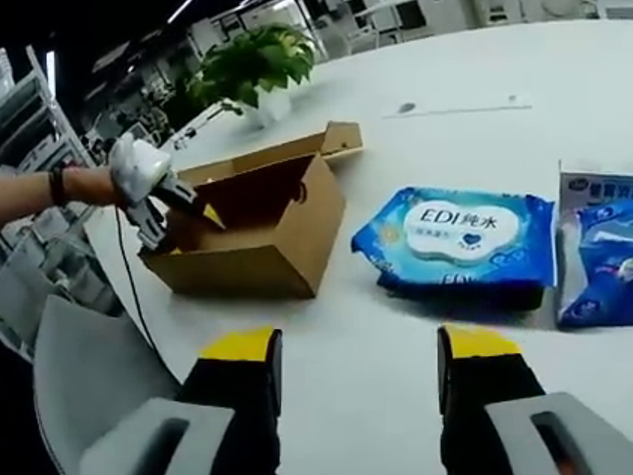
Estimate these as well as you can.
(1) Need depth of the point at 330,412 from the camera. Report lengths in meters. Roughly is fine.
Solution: 0.24
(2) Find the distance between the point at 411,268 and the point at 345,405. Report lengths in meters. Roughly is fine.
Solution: 0.13
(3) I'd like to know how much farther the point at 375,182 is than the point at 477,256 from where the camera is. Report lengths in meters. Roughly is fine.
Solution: 0.21
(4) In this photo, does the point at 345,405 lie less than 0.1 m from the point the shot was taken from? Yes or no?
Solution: No
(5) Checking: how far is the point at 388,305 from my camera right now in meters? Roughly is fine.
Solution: 0.29
